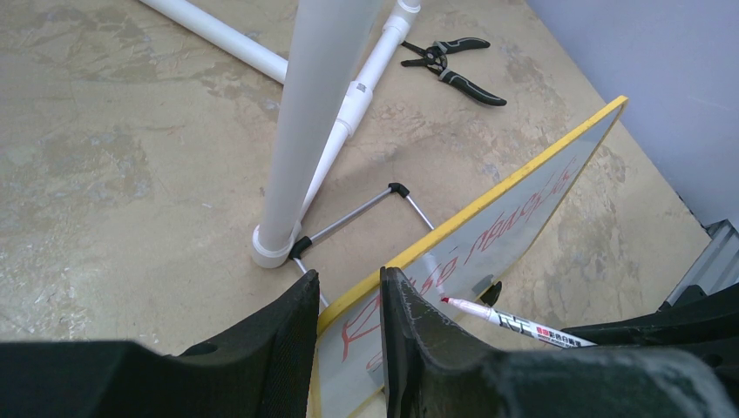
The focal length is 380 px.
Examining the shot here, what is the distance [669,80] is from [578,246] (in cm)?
37.0

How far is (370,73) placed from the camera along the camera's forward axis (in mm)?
451

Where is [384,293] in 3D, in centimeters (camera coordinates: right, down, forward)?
(0.3, 2.8, 12.9)

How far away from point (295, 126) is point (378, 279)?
7.4cm

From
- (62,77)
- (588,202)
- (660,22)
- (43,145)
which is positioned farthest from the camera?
(660,22)

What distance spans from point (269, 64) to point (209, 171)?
0.456 feet

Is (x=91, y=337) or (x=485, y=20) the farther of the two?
(x=485, y=20)

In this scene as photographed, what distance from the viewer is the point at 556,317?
0.443 meters

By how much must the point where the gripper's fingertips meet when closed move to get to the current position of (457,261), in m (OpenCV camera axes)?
(0.057, 0.005, 0.075)

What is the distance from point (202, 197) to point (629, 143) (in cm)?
68.4

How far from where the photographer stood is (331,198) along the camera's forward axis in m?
0.396

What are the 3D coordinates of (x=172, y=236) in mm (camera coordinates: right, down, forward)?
(-179, 21, 327)

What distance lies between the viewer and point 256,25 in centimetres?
45.2

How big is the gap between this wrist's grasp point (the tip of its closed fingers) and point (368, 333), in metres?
0.053

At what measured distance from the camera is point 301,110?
15.2 centimetres

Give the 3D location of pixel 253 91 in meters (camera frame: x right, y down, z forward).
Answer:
(-0.136, -0.135, 0.414)

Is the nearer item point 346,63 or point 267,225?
point 346,63

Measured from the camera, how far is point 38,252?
11.34 inches

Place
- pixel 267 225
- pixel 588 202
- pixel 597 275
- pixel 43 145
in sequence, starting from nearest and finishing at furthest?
pixel 267 225
pixel 43 145
pixel 597 275
pixel 588 202

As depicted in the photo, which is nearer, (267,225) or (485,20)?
(267,225)

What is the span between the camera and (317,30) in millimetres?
119

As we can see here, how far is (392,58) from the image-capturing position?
0.513m

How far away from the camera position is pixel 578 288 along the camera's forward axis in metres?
0.474

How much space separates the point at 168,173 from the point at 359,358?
25.8cm

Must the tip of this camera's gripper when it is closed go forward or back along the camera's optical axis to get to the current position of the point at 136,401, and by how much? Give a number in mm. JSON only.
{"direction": "back", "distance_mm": 114}

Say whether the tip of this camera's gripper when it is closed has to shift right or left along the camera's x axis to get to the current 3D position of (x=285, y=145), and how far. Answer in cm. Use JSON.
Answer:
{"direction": "left", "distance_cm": 3.4}

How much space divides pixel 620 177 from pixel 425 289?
0.541m
